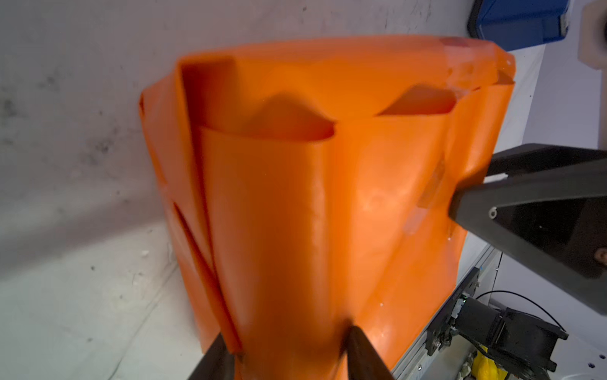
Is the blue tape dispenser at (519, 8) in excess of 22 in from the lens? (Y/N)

N

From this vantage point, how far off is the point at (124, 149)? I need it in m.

0.099

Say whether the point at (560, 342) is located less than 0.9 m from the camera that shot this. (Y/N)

Y

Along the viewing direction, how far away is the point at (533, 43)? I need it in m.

0.258

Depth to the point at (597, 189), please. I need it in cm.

11.5

